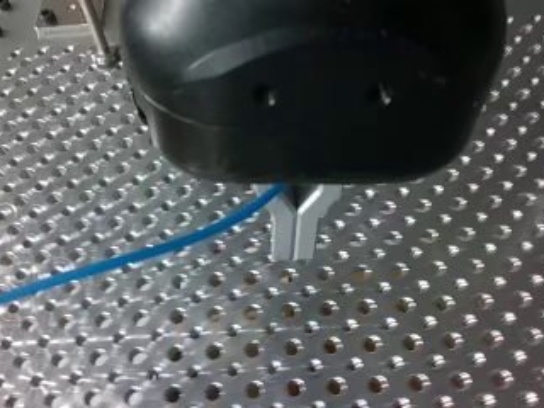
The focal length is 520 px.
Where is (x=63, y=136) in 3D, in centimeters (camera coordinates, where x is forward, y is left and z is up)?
(33.9, 13.8, 4.4)

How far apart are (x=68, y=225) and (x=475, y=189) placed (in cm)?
24.3

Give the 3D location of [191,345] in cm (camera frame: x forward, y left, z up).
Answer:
(26.8, 4.2, -7.4)

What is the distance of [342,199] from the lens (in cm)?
31.1

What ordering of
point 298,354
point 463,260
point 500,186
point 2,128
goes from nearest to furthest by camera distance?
point 298,354
point 463,260
point 500,186
point 2,128

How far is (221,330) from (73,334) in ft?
0.260

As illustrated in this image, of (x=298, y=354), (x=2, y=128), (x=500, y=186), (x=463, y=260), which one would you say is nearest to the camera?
(x=298, y=354)

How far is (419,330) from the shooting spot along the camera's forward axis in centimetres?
26.9

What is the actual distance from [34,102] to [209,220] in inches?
6.22

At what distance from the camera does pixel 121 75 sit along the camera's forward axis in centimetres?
36.8

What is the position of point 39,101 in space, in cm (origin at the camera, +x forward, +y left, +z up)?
(35.8, 16.2, 7.2)

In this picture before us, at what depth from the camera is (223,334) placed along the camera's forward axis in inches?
10.65

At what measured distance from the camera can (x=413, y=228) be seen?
0.299m

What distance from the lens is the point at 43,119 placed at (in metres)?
0.349

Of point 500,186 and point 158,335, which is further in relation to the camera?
point 500,186

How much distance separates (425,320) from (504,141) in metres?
0.132

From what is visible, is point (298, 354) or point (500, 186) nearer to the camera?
point (298, 354)

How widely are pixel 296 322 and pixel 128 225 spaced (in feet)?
0.376

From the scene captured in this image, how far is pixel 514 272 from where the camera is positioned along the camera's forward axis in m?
0.284

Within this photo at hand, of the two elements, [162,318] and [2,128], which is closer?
[162,318]

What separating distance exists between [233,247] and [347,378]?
0.309ft

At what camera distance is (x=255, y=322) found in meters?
0.273

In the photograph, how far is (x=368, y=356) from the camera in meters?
0.263
